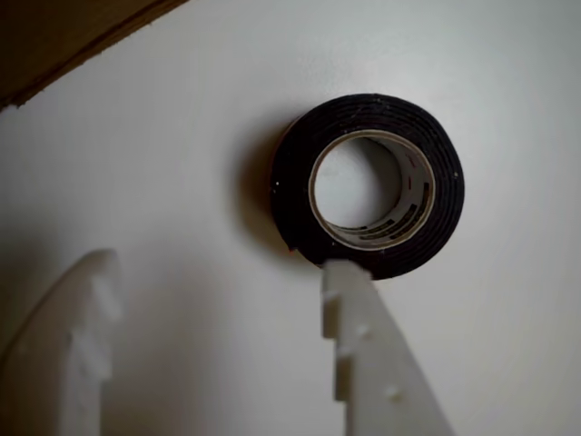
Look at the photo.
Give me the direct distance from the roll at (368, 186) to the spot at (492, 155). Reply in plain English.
The vector from the roll at (368, 186) to the spot at (492, 155) has a length of 10.2 cm.
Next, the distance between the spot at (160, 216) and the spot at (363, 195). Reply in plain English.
The segment joining the spot at (160, 216) and the spot at (363, 195) has a length of 15.8 cm.
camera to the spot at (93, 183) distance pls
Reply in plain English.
From where the picture was taken, the spot at (93, 183) is about 16.1 cm away.
